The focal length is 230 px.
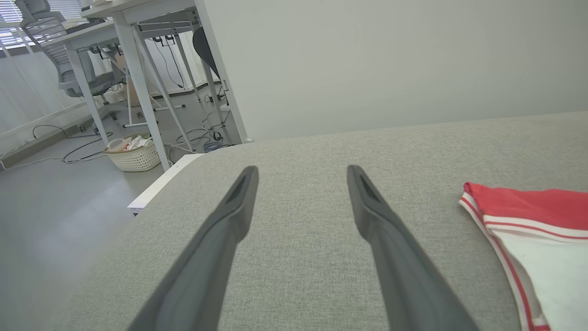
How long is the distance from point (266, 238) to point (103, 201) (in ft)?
4.962

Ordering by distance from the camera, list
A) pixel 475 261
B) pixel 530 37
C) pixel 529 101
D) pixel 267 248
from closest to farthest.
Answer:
pixel 475 261 < pixel 267 248 < pixel 530 37 < pixel 529 101

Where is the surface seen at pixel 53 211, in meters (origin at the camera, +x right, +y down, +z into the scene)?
(-1.504, 0.340, 1.318)

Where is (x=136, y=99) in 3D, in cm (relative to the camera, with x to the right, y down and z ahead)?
(-164.0, -59.8, 228.9)

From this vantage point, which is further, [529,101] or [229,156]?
[529,101]

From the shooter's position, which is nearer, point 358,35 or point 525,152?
point 525,152

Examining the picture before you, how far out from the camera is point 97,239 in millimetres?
1018

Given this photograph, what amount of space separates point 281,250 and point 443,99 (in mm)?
617

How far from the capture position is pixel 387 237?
0.225 feet

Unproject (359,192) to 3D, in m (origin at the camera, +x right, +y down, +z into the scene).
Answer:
(0.025, 0.014, 0.086)

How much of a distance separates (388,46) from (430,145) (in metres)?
0.338

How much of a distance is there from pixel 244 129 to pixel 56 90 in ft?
10.508

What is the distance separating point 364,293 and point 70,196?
197.5 centimetres

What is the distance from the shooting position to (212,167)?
45.3 centimetres

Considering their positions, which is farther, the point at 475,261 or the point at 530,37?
the point at 530,37

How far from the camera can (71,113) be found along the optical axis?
263.0cm

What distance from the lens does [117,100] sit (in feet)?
8.359

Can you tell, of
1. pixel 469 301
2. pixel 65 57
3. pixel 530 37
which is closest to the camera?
pixel 469 301

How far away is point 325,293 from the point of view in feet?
0.671

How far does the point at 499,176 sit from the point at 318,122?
51.4 cm

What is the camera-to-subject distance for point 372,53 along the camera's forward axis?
589mm

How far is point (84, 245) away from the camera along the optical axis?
1.005 meters

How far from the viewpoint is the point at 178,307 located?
5.2cm
